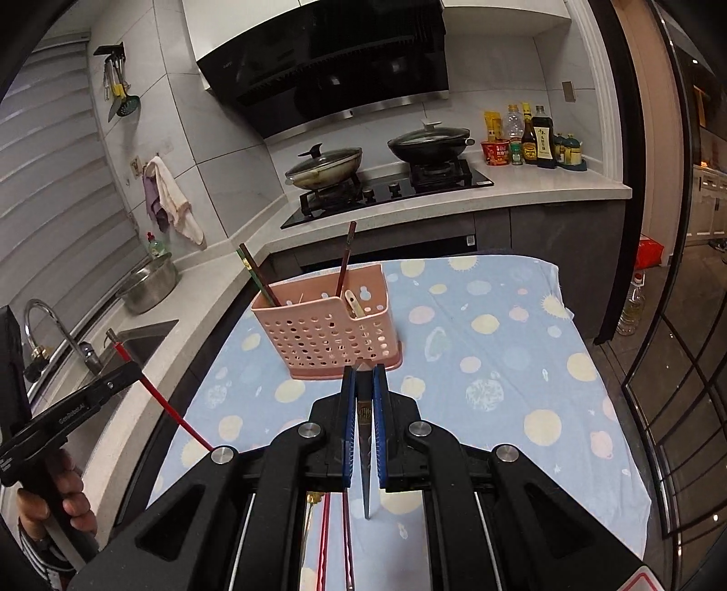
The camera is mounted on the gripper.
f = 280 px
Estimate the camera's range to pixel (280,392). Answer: 16.8 in
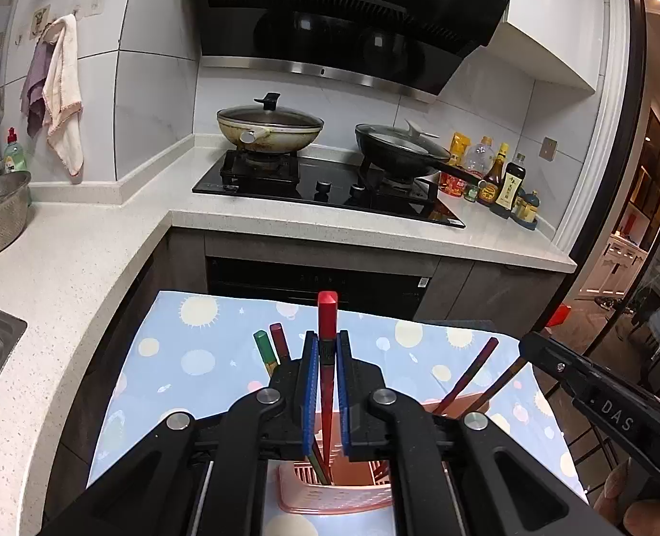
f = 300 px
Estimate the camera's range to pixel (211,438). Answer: 2.6 in
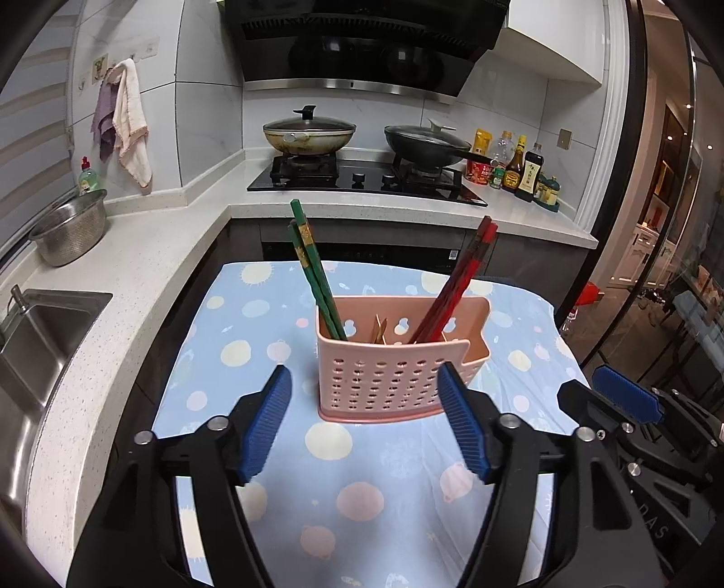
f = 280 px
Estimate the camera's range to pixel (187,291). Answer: 17.6 in
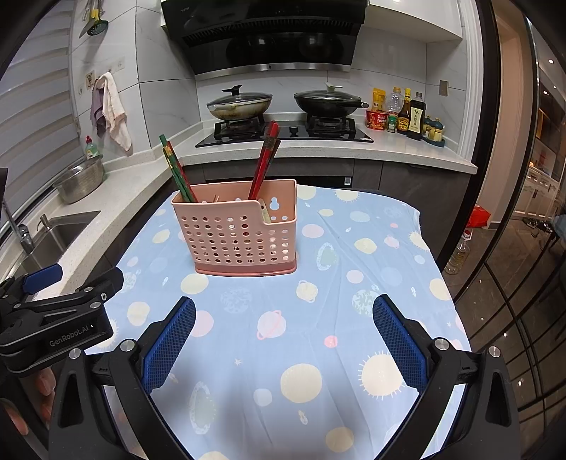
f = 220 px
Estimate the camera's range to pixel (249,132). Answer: 36.3 in
